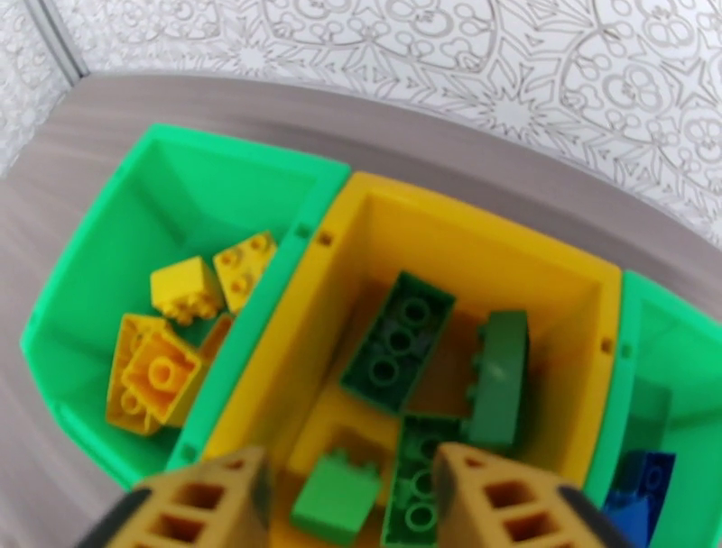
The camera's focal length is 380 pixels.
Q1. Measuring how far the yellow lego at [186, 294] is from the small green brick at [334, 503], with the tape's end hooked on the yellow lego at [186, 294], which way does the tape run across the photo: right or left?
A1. Right

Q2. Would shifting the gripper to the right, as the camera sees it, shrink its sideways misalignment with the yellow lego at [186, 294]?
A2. No

